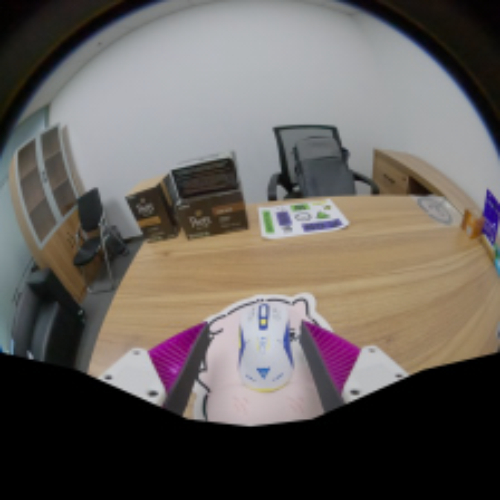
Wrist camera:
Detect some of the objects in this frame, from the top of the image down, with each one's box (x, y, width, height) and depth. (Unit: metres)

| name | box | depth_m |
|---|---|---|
| black chair | [268, 125, 111, 76] | 0.954 |
| black backpack | [292, 136, 65, 63] | 0.955 |
| brown cardboard box | [165, 152, 83, 87] | 0.394 |
| brown cardboard box | [125, 176, 54, 67] | 0.405 |
| black chair | [74, 188, 40, 104] | 1.336 |
| white printed sheet | [259, 199, 89, 40] | 0.443 |
| pink mouse pad | [194, 295, 136, 131] | 0.182 |
| white computer mouse | [239, 301, 56, 90] | 0.186 |

